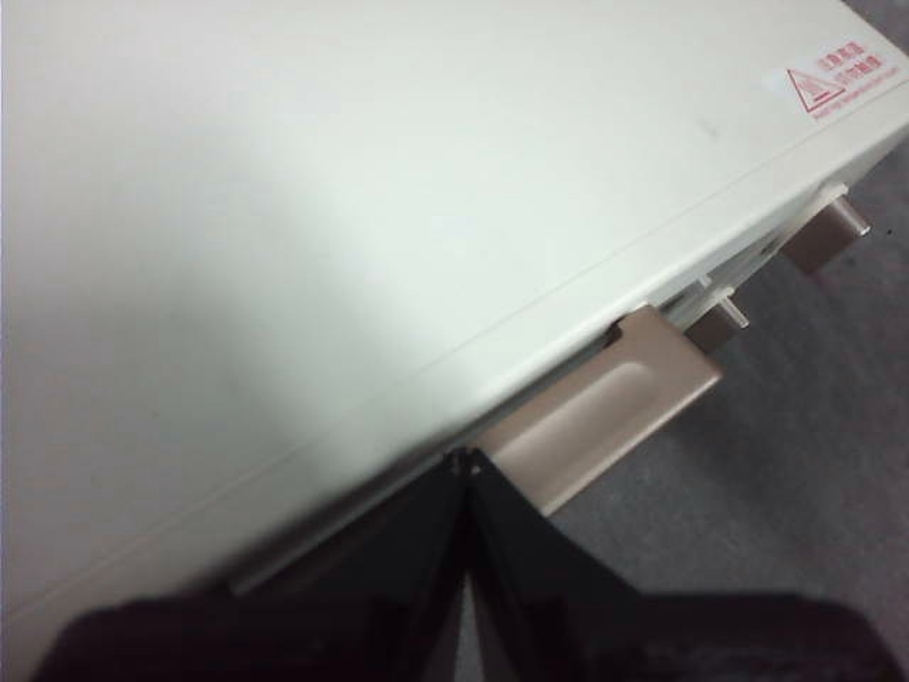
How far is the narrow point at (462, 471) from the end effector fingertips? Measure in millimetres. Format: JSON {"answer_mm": 7}
